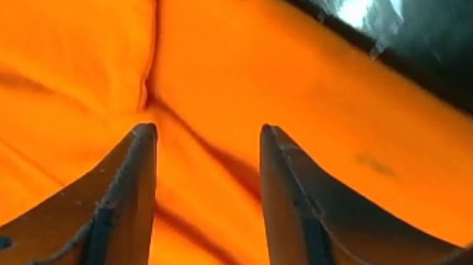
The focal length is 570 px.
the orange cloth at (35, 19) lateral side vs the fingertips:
left
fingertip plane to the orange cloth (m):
0.096
